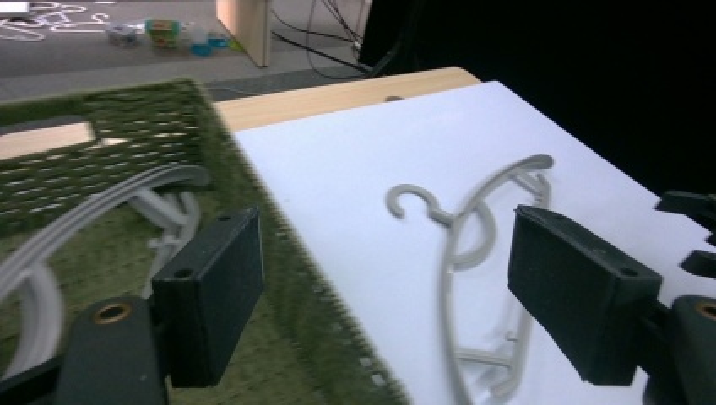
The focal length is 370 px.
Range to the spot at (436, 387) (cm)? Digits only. 30.8
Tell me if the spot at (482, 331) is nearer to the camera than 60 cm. Yes
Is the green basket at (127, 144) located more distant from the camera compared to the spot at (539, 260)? Yes
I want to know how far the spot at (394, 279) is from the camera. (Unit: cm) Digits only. 37.3
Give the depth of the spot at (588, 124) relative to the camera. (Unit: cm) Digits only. 96.6
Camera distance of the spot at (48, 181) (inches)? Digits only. 12.4
